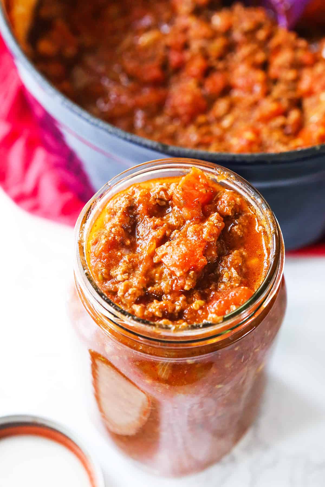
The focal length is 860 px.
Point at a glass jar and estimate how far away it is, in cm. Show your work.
Pixel: (171, 365)
Edges: (171, 473), (184, 161)
Size in pixels = sqrt((184 - 171)^2 + (473 - 161)^2) = 312 px
True size ≈ 13.3 cm
Distance from the camera = focal length * true size / size in pixels = 860 * 13.3 / 312 = 36.7 cm
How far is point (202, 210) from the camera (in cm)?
36.4
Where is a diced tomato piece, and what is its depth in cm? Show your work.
Pixel: (193, 194)
Edges: (186, 219), (200, 169)
Size in pixels = sqrt((200 - 186)^2 + (219 - 169)^2) = 52 px
True size ≈ 2.2 cm
Distance from the camera = focal length * true size / size in pixels = 860 * 2.2 / 52 = 36.4 cm
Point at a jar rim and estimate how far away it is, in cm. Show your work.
Pixel: (157, 327)
Edges: (75, 247), (283, 266)
Size in pixels = sqrt((283 - 75)^2 + (266 - 247)^2) = 209 px
True size ≈ 8.4 cm
Distance from the camera = focal length * true size / size in pixels = 860 * 8.4 / 209 = 34.6 cm
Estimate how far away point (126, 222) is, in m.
0.359
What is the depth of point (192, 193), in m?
0.361
